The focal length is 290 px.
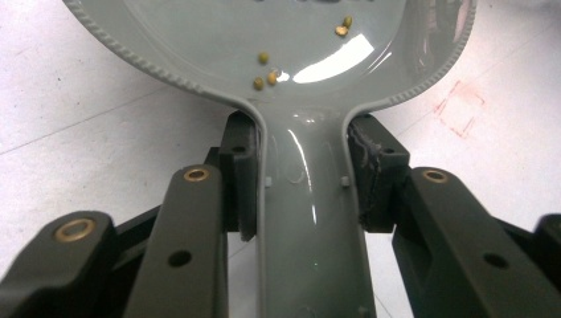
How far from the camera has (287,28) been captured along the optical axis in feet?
0.44

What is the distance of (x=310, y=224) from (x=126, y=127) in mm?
105

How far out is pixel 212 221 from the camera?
6.3cm

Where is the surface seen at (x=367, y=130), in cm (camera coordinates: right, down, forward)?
(2.8, -0.9, 9.4)

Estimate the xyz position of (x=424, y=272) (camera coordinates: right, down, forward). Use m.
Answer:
(0.035, 0.028, 0.070)

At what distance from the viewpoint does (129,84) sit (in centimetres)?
14.9

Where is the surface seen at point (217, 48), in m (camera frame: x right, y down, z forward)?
(-0.027, -0.048, 0.124)

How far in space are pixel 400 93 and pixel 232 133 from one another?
0.07 metres

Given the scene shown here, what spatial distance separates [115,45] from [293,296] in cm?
9.0

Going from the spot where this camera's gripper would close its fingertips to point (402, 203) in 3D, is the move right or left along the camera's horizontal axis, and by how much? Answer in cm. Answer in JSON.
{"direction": "right", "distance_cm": 2.9}

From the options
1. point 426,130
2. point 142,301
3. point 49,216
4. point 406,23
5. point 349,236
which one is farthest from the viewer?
point 426,130

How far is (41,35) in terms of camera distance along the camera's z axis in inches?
5.83

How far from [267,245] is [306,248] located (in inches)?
0.45

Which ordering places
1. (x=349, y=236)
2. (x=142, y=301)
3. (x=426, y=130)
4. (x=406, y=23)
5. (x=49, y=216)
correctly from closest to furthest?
1. (x=142, y=301)
2. (x=349, y=236)
3. (x=49, y=216)
4. (x=406, y=23)
5. (x=426, y=130)

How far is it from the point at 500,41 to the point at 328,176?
242 mm

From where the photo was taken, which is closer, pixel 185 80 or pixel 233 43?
pixel 185 80

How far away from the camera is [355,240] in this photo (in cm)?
8.6

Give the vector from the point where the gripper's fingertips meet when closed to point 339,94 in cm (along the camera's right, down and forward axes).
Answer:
(2.1, -2.3, 1.6)

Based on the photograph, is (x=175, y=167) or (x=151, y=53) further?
(x=175, y=167)

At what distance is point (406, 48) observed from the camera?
0.446 feet

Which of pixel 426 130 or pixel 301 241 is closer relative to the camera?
pixel 301 241

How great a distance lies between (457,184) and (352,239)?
32mm

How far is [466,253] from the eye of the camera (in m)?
0.06

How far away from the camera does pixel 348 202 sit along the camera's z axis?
0.298ft

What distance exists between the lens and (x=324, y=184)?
0.308ft

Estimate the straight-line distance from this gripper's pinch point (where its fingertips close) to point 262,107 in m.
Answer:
0.02

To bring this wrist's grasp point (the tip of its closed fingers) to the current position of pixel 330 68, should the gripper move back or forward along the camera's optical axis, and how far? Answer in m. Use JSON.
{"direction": "forward", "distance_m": 0.027}
